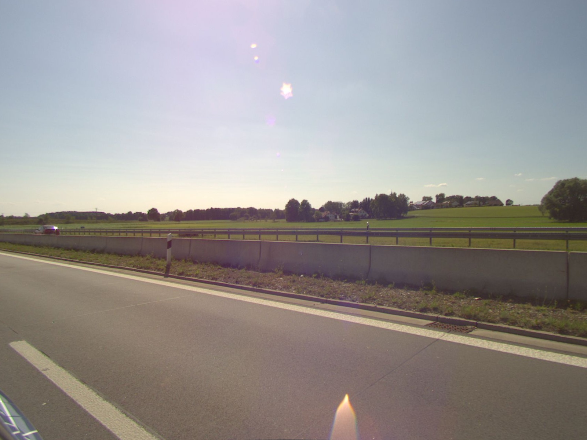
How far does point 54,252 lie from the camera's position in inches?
785

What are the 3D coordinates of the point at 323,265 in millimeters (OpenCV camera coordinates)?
(720, 1073, 8870)

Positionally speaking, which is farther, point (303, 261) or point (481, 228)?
point (481, 228)

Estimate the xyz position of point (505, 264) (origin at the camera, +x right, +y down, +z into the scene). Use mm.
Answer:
(3657, 742, 6336)

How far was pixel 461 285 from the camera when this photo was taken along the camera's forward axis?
668 centimetres

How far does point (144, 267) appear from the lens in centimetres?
1224

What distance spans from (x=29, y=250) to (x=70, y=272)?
13539 millimetres

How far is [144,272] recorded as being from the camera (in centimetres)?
1181

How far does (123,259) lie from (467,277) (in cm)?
1283

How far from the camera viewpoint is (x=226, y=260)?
11216mm

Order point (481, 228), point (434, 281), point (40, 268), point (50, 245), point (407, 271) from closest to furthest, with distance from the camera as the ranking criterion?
1. point (434, 281)
2. point (407, 271)
3. point (40, 268)
4. point (481, 228)
5. point (50, 245)

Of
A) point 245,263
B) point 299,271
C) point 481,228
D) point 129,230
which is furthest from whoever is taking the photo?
point 129,230

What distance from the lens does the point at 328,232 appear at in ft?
80.0

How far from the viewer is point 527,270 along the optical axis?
6.14 meters

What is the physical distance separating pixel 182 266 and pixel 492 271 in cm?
875

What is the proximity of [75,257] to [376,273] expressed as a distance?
14.8 meters

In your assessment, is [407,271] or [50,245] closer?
[407,271]

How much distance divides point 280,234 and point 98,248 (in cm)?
1291

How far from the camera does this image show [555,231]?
15.8 metres

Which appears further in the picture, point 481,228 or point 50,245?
point 50,245

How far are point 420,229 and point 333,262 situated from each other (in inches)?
512

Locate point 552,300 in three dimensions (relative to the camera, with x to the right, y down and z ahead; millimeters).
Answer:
(4042, 1224, 5745)

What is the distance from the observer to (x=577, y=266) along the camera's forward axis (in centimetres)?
572
